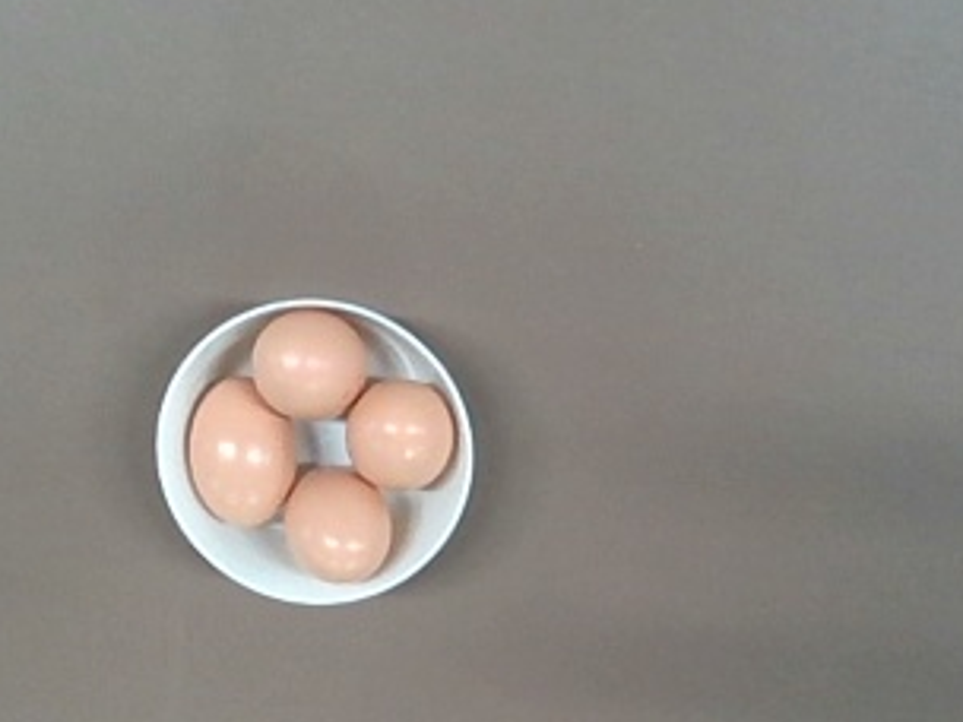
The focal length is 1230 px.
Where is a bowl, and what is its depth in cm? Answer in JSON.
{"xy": [251, 558], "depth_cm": 48.9}
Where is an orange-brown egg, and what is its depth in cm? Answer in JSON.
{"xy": [337, 517], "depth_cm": 46.8}
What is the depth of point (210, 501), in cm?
47.8
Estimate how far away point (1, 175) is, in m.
0.48
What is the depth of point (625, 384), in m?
0.50
